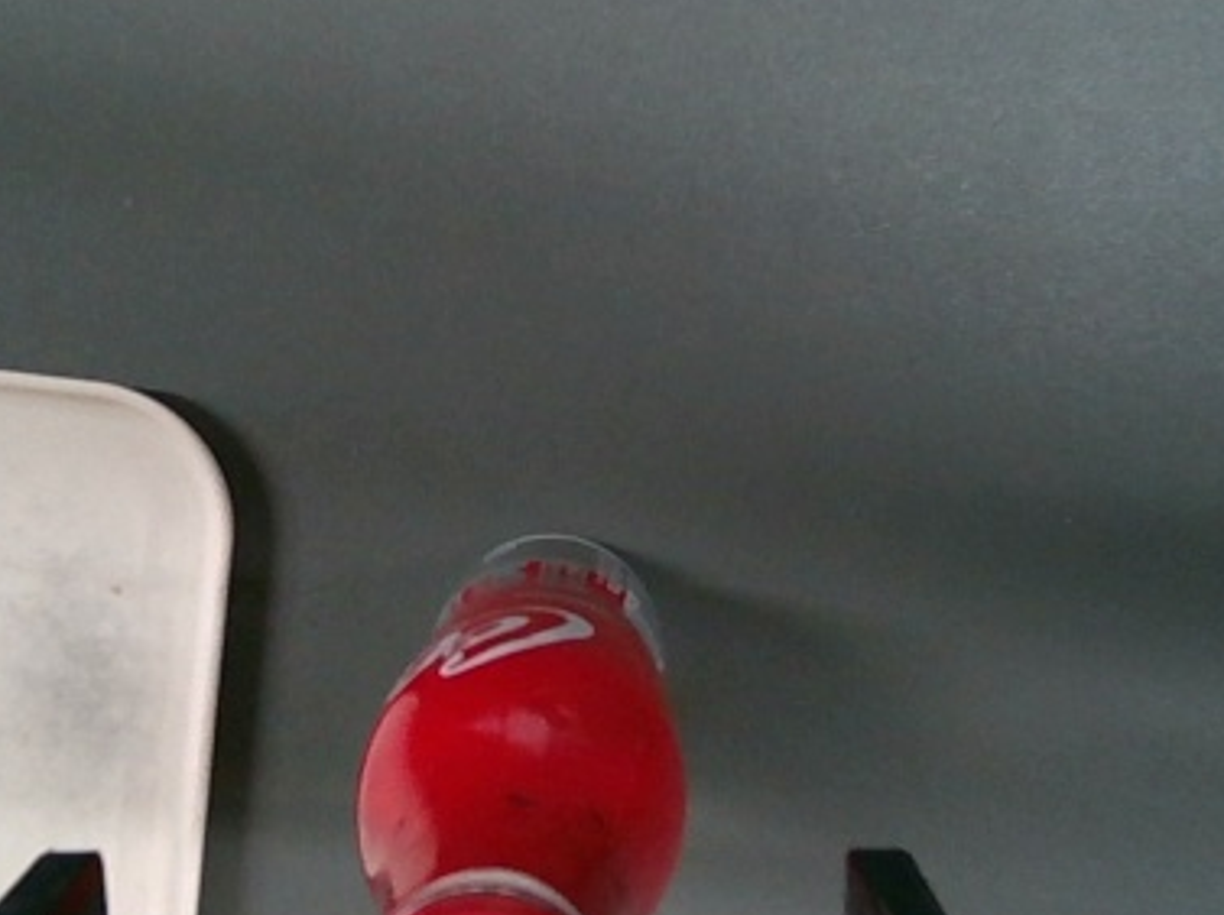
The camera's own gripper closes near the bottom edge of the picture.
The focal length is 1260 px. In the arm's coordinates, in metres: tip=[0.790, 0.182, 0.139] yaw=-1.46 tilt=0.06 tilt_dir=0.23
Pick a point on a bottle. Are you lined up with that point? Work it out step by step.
Bottle: pixel (521, 806)
Spot straight below the gripper: (462, 875)
Offset right in the image ~ 0.007 m
Offset up in the image ~ 0.008 m
Image right, in the arm's axes = (cos(yaw), sin(yaw)) = (cos(-1.46), sin(-1.46)) = (0.111, -0.994)
Image up, in the arm's axes = (-sin(yaw), cos(yaw)) = (0.994, 0.111)
Move = offset right * image right + offset up * image up = 0.007 * (0.111, -0.994) + 0.008 * (0.994, 0.111) = (0.009, -0.006) m
New position = tip + move = (0.790, 0.182) + (0.009, -0.006) = (0.799, 0.176) m
Distance to move = sqrt(0.009**2 + (-0.006)**2) = 0.011 m
Lined up (within 0.02 m)? 0.011 < 0.02, so yes
